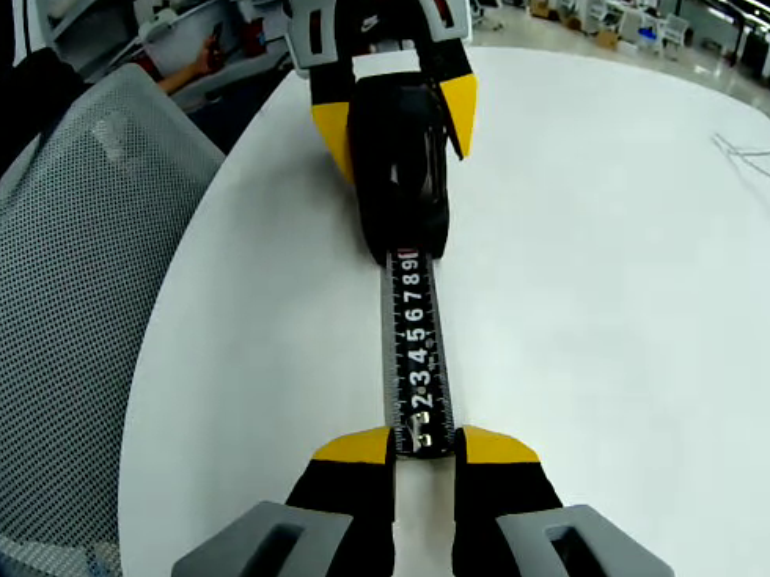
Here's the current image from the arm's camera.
### Grasp planning: width of the black tape measure? Report lengths in mm.
24 millimetres

